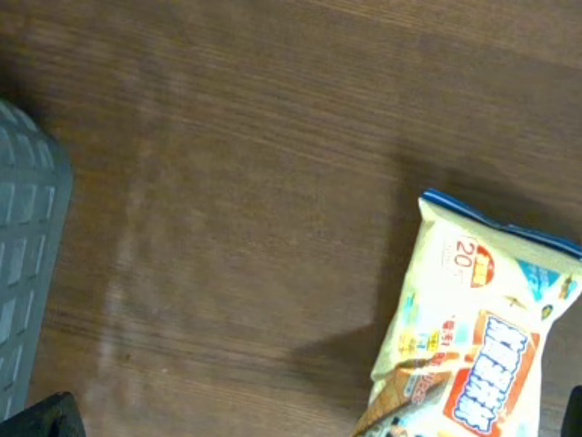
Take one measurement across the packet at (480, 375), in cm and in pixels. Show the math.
Physical size ≈ 10.6 cm
Endpoints: (385, 341), (538, 396)
Apparent size = sqrt((538 - 385)^2 + (396 - 341)^2) = 163 px
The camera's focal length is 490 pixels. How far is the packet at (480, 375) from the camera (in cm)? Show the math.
Depth = focal length * physical size / apparent size = 490 * 10.6 / 163 = 31.9 cm
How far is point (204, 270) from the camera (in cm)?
35.6
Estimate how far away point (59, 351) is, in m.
0.362
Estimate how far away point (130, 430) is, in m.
0.366
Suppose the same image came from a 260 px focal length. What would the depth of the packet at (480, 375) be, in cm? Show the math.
Depth = focal length * physical size / apparent size = 260 * 10.6 / 163 = 16.9 cm
